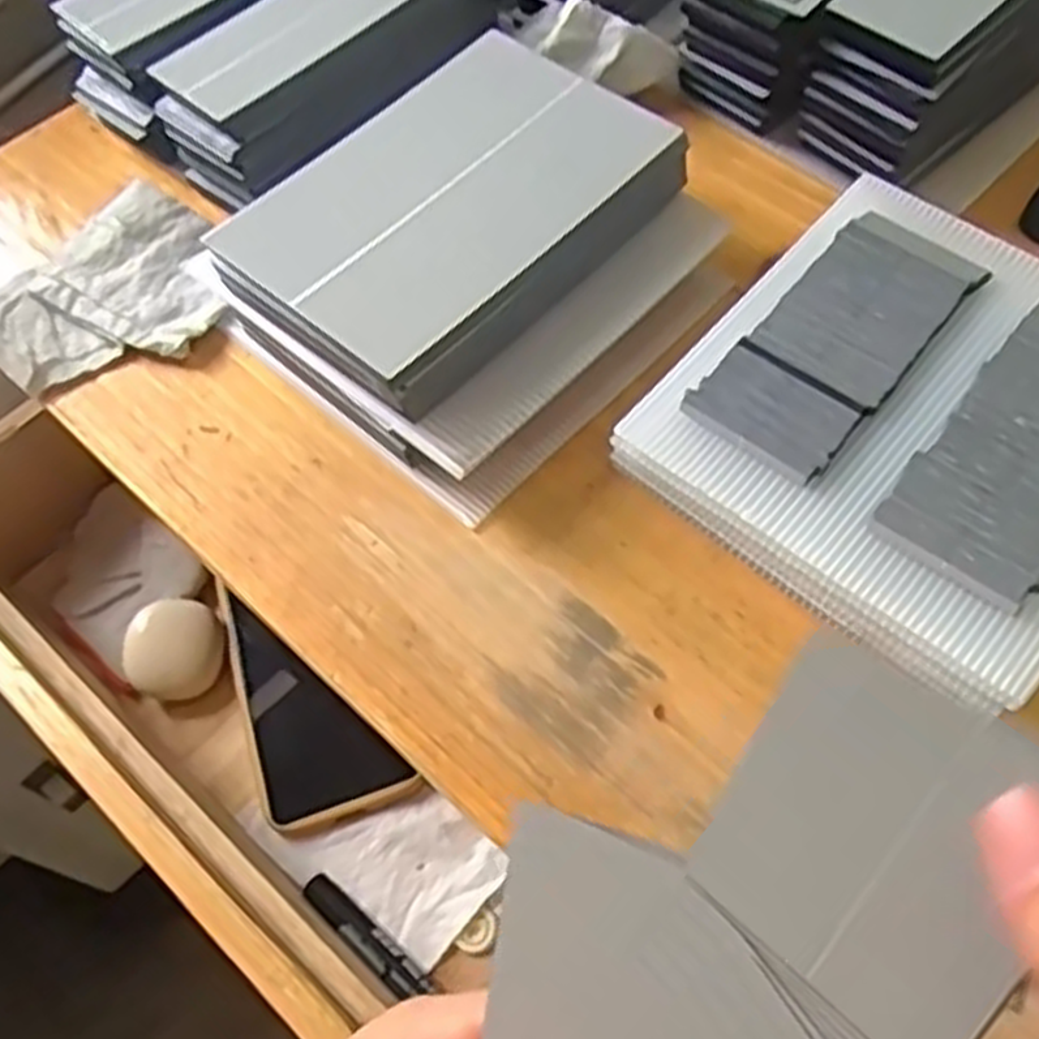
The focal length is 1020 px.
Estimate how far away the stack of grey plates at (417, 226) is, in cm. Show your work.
Opposite edges: (300, 339), (597, 85)
Physical size ≈ 14.9 cm
Apparent size = sqrt((597 - 300)^2 + (339 - 85)^2) = 391 px
Distance from the camera = focal length * physical size / apparent size = 1020 * 14.9 / 391 = 38.9 cm
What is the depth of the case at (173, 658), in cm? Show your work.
Opposite edges: (175, 598), (175, 704)
Physical size ≈ 5.5 cm
Apparent size = 704 - 598 = 106 px
Distance from the camera = focal length * physical size / apparent size = 1020 * 5.5 / 106 = 52.9 cm
